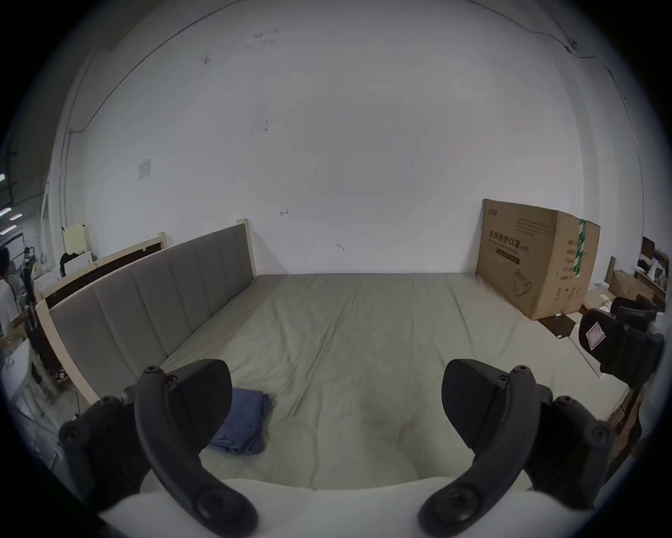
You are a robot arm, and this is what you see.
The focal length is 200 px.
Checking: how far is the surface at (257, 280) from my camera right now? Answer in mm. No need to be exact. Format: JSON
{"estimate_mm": 1189}
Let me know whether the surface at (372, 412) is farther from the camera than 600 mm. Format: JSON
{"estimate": false}
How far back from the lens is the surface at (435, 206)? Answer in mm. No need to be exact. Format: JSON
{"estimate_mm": 1037}
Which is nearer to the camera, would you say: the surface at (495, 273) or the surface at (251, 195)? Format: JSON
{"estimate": "surface at (495, 273)"}
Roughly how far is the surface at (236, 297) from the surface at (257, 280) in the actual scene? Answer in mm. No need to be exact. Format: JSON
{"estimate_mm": 247}
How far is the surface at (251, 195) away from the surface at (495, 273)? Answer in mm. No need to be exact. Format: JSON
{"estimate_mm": 1545}
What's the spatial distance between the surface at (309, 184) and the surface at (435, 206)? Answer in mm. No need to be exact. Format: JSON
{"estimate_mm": 745}
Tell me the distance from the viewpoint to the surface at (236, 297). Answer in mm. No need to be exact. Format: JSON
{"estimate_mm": 958}
